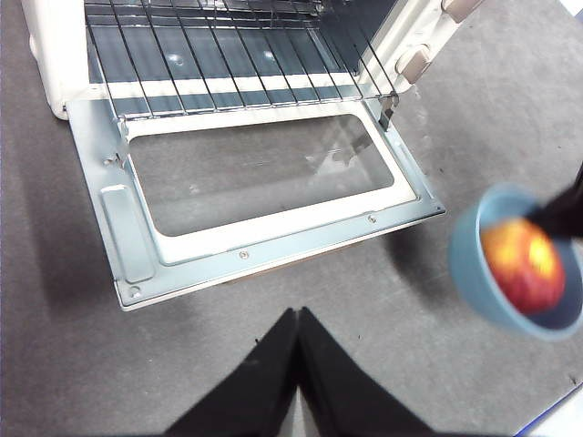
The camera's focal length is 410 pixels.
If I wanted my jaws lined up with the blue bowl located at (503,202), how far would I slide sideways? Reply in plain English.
It's 17.8 centimetres to the right.
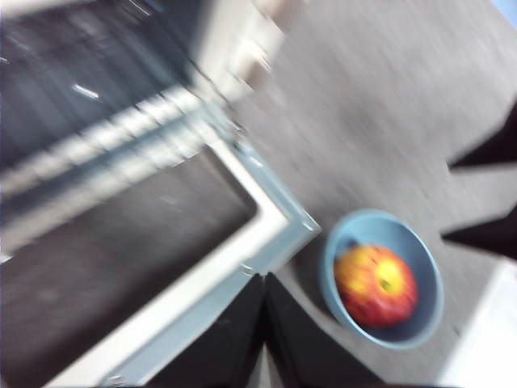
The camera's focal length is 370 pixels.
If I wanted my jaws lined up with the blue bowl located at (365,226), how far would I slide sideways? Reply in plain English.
It's 10.1 centimetres to the right.
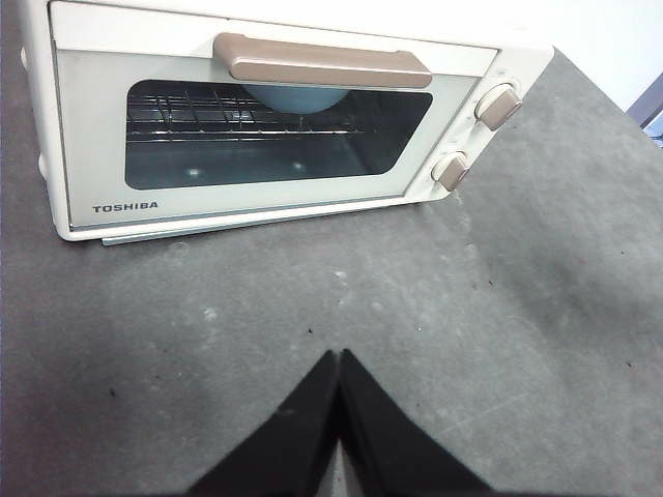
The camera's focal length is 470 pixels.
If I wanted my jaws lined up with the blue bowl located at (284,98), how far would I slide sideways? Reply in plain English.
It's 3.7 centimetres to the left.
